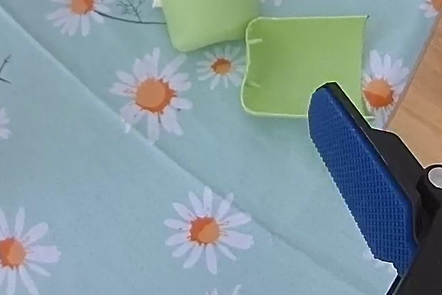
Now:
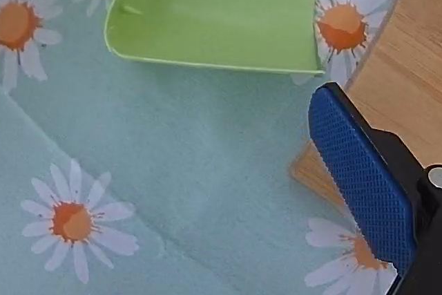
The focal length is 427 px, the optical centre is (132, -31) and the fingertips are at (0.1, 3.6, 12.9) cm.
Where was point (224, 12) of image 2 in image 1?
[306, 85]
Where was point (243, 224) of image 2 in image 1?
[323, 221]
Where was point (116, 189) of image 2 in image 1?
[238, 204]
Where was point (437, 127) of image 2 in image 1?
[441, 151]
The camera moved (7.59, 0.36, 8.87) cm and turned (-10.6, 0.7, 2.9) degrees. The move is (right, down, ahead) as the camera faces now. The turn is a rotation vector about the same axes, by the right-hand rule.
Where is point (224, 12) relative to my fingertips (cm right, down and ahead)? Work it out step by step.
Same point in image 1: (306, 85)
Lens distortion: too large to triangulate
Depth ~ 18.1 cm
Right of the camera = (x - centre x) * depth / focal length = (224 - 132) * 18.1 / 427 = 3.9 cm
Down from the camera = (y - centre y) * depth / focal length = (12 - (-31)) * 18.1 / 427 = 1.8 cm
From the fingertips = (right, down, depth) - fingertips = (3.9, 1.8, 18.1) - (0.1, 3.6, 12.9) = (3.8, -1.8, 5.2) cm
Between the fingers? no
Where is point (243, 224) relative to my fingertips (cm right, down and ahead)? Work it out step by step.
Same point in image 1: (323, 221)
Lens distortion: too large to triangulate
Depth ~ 14.6 cm
Right of the camera ~ 4.5 cm
Down from the camera ~ 10.3 cm
From the fingertips = (right, down, depth) - fingertips = (4.5, 10.3, 14.6) - (0.1, 3.6, 12.9) = (4.4, 6.7, 1.7) cm
Between the fingers? no
